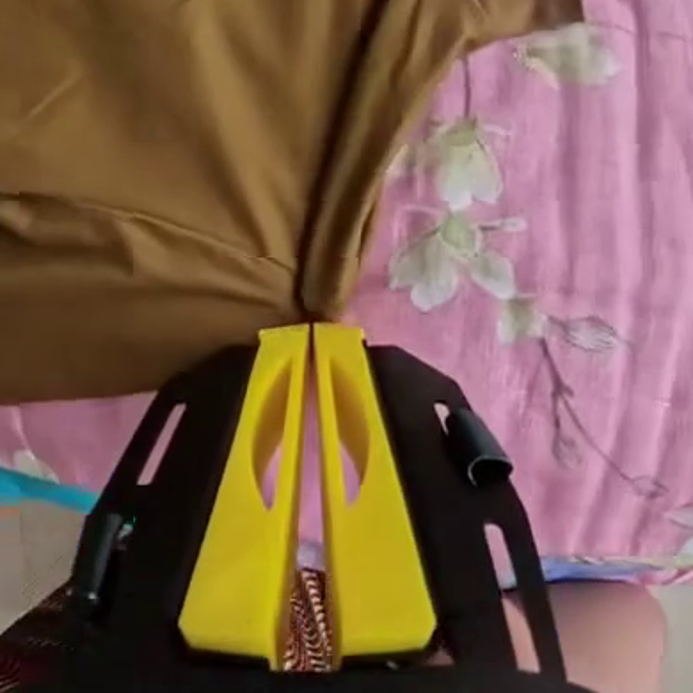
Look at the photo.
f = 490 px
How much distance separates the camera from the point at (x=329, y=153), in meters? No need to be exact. 0.19 meters, roughly.
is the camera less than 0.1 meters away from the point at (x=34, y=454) no
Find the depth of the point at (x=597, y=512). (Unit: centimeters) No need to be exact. Estimated at 20 centimeters.
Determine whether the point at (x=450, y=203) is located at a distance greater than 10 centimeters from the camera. yes
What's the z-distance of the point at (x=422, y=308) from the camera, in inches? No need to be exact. 8 inches or so.
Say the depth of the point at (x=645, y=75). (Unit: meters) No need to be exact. Roughly 0.18 meters from the viewpoint.
